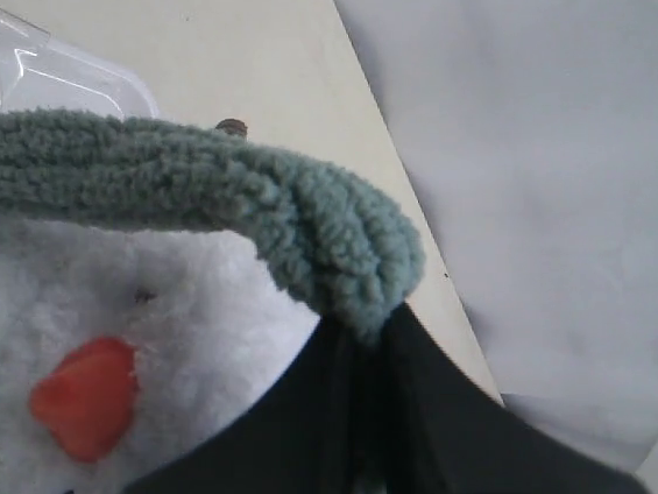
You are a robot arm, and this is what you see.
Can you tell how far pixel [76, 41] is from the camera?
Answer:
0.307 metres.
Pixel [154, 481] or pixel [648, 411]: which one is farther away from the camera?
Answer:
Pixel [648, 411].
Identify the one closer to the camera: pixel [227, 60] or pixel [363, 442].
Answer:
Pixel [363, 442].
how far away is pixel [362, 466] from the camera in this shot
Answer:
0.107 metres.
